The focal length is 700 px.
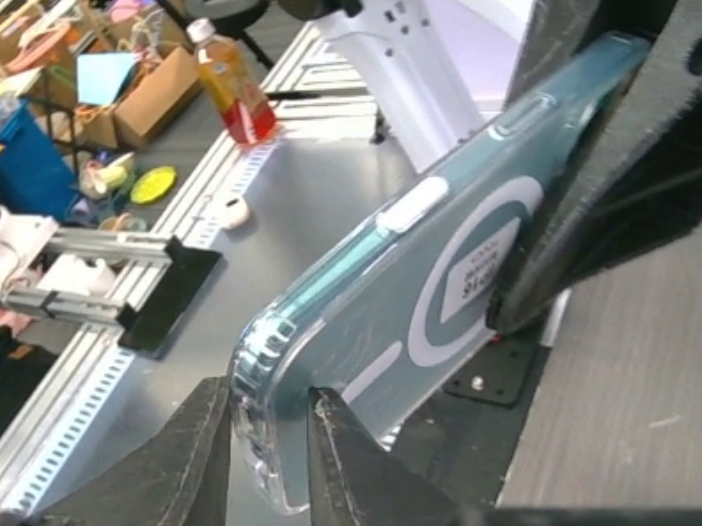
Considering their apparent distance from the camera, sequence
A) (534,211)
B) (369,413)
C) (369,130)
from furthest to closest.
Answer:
(369,130) → (534,211) → (369,413)

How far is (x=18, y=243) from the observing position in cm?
98.6

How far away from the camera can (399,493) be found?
83 millimetres

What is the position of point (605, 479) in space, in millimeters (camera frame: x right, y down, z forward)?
(191, 164, 534)

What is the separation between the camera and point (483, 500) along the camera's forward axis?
552mm

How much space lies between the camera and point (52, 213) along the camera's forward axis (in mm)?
2544

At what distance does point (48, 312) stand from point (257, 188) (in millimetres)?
332

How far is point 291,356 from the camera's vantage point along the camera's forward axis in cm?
13.0

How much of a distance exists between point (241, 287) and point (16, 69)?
2494 millimetres

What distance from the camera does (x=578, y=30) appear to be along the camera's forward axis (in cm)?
19.0

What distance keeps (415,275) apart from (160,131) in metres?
2.84

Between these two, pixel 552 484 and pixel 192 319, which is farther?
pixel 192 319

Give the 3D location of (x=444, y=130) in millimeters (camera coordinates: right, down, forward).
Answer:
(65, -94, 512)

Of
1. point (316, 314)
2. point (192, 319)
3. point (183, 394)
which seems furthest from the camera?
point (192, 319)

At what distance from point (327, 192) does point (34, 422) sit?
459 mm

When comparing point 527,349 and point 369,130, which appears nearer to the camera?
point 527,349

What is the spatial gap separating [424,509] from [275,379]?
56 mm

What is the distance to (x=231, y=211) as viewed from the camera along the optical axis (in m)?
0.90

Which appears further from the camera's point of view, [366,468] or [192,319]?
[192,319]

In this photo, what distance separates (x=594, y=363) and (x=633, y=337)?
0.04 metres

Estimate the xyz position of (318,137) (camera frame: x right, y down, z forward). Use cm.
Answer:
(-4.8, -17.3, 97.7)

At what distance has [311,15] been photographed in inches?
18.25

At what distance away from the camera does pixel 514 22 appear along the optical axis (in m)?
0.35
